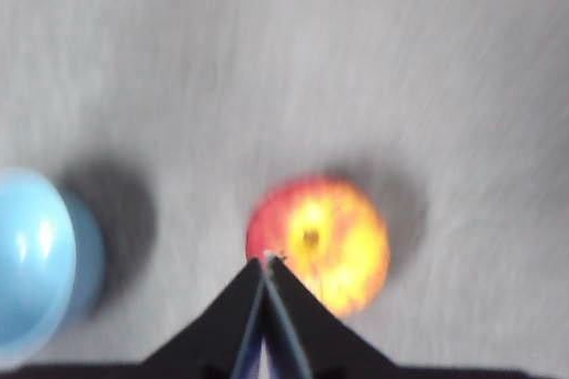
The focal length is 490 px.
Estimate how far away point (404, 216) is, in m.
0.290
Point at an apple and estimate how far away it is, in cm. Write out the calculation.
Pixel: (318, 221)
Edges: (264, 197), (385, 276)
Span in the image = √((385 − 264)² + (276 − 197)²) = 145 px
True span ≈ 7.4 cm
Depth = focal length × true span ÷ span in the image = 490 × 7.4 ÷ 145 = 25.0 cm
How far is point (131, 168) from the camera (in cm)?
37.7
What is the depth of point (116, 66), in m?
0.406
